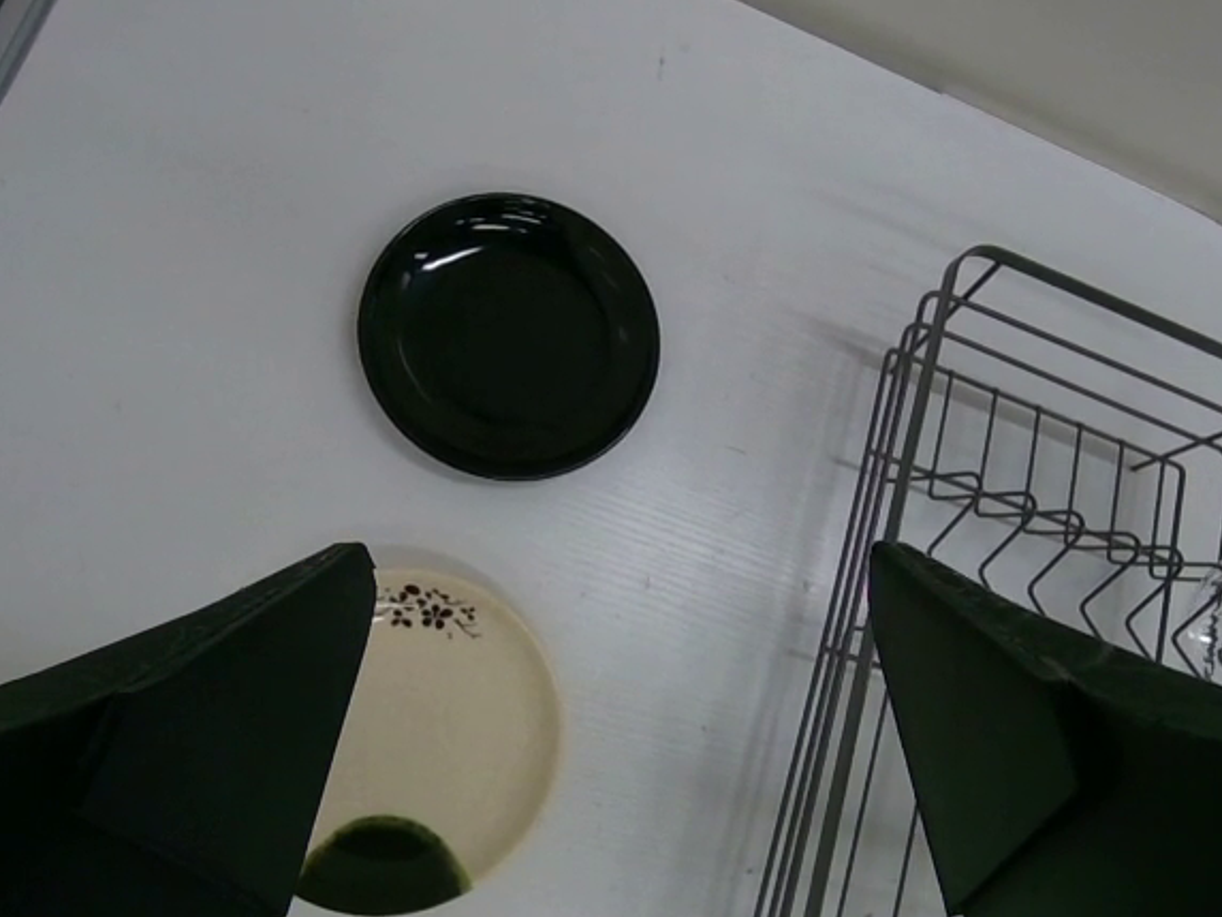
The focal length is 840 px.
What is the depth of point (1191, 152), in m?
0.540
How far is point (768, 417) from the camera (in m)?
0.465
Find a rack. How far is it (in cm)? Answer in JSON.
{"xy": [983, 499], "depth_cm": 49.2}
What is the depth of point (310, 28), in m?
0.438
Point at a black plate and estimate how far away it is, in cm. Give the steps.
Position in the image: (509, 334)
Edge pixels: (357, 336), (659, 336)
Span in pixels = 659 - 357 = 302 px
True span ≈ 15.3 cm
Distance = focal length * true span / span in pixels = 840 * 15.3 / 302 = 42.6 cm
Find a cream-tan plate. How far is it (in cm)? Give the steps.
Position in the image: (441, 736)
Edge pixels: (405, 914), (486, 593)
Span in pixels = sqrt((486 - 405)^2 + (914 - 593)^2) = 331 px
True span ≈ 14.5 cm
Distance = focal length * true span / span in pixels = 840 * 14.5 / 331 = 36.8 cm
